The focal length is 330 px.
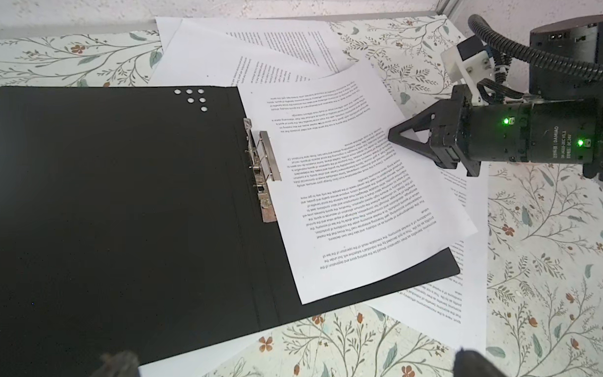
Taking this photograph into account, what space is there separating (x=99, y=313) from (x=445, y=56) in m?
0.443

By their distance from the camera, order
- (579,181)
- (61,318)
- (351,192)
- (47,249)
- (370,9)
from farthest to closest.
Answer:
1. (370,9)
2. (579,181)
3. (351,192)
4. (47,249)
5. (61,318)

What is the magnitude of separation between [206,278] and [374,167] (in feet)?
0.848

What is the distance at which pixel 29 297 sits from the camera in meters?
0.281

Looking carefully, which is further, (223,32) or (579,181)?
(579,181)

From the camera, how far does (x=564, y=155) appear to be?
0.297 m

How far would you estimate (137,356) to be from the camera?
0.279 metres

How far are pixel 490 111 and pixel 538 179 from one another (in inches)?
11.48

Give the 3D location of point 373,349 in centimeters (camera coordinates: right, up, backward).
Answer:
(7.2, -15.2, -33.5)

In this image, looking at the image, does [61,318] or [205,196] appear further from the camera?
[205,196]

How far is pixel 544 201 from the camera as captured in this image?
518 millimetres

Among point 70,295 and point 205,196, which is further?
point 205,196

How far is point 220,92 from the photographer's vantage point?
45.2 centimetres

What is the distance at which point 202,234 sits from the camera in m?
0.346

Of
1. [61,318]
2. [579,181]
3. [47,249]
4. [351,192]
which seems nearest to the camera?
[61,318]

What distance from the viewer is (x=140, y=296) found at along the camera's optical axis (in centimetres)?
30.3

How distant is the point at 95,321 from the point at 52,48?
1.109 feet

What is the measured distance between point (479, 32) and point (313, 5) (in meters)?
0.389

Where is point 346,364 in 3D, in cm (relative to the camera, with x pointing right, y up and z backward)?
(4.3, -15.9, -32.1)

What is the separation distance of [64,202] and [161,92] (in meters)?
0.171

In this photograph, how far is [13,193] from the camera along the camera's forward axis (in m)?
0.317

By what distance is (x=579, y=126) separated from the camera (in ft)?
0.933

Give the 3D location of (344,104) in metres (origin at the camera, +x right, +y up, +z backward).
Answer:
(0.065, 0.122, -0.508)
